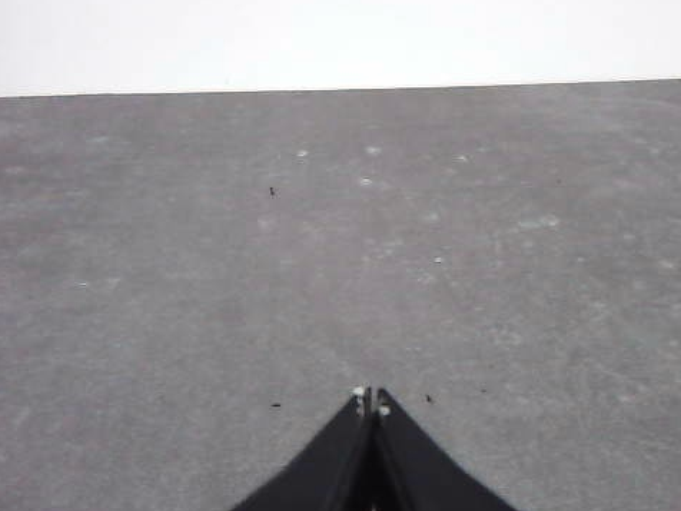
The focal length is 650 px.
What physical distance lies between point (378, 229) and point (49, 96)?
0.468 m

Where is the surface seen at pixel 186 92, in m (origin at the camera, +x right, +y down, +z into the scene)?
(-0.173, -0.184, 0.753)

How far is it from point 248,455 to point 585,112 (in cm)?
56.3

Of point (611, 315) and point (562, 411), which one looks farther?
point (611, 315)

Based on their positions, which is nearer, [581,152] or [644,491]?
[644,491]

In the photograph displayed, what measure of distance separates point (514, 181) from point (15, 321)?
37.9 centimetres

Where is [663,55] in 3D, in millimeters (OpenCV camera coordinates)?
(390, -242, 782)

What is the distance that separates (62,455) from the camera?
28.2cm

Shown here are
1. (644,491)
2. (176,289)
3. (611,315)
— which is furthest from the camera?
(176,289)

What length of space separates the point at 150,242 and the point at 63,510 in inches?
8.62

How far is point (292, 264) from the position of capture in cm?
42.1

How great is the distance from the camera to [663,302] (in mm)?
378

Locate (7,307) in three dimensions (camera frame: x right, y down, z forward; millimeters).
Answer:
(-189, 30, 380)

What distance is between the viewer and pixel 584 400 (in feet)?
1.008

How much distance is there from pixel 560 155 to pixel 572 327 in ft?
0.890

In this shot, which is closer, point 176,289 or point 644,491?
point 644,491

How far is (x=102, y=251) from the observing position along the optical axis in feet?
1.435

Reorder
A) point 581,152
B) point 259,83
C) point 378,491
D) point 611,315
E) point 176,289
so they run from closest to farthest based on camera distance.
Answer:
point 378,491
point 611,315
point 176,289
point 581,152
point 259,83

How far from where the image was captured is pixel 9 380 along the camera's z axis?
1.070 ft

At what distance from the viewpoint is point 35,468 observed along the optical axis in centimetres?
27.7

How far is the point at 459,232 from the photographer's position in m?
0.459

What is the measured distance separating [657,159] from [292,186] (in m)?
0.328

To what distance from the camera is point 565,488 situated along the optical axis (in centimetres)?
26.1
